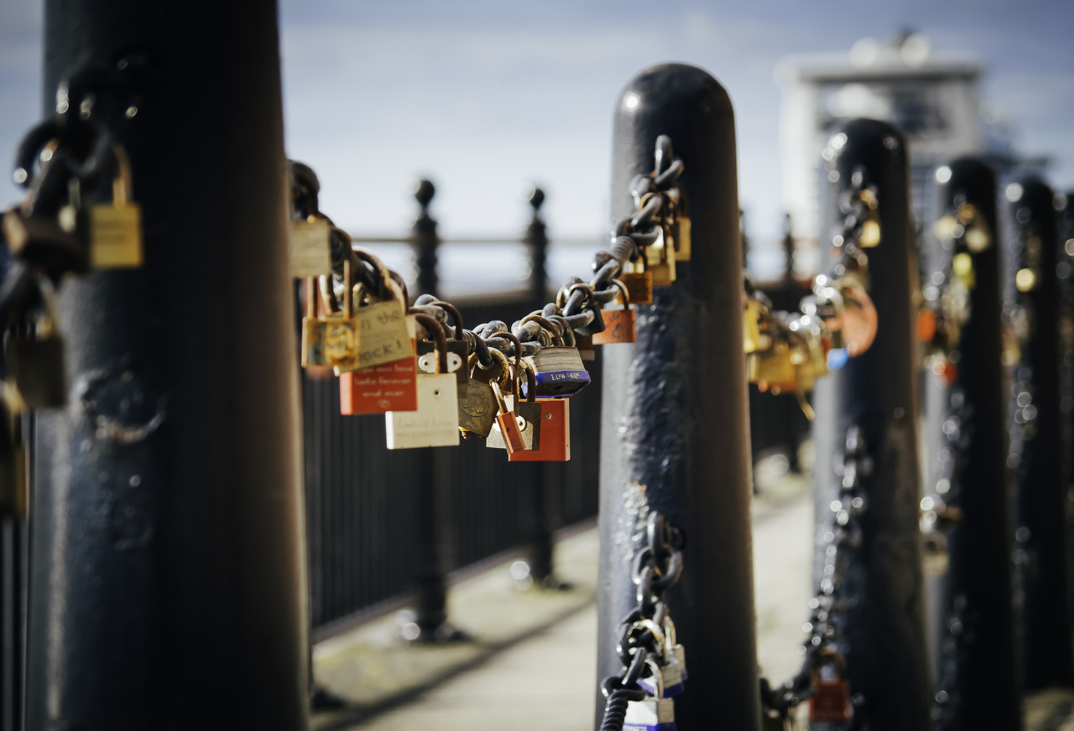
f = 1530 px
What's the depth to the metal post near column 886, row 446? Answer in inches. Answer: 64.3 in
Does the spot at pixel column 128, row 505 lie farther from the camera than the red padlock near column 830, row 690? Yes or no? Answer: No
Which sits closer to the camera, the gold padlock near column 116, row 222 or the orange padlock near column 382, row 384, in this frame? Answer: The gold padlock
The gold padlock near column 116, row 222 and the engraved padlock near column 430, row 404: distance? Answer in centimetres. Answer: 29.9 cm
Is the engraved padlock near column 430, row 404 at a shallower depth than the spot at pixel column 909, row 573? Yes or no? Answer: Yes
